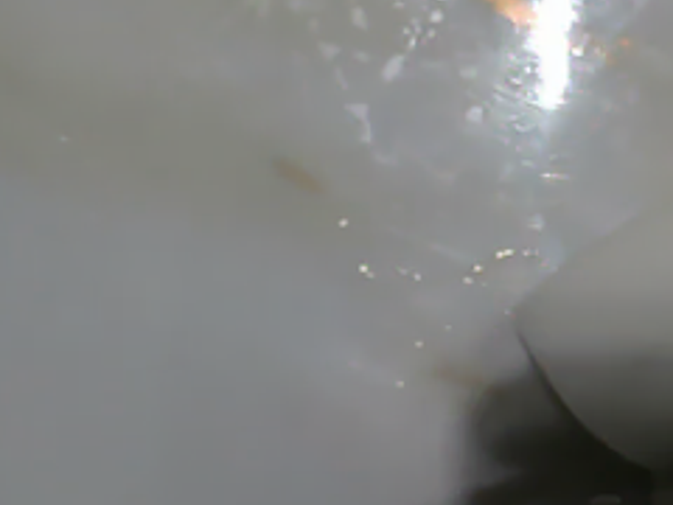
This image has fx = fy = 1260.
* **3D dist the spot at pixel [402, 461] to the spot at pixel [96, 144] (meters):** 0.074
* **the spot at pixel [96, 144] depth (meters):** 0.224
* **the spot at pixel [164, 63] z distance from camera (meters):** 0.222
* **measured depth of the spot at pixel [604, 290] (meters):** 0.203
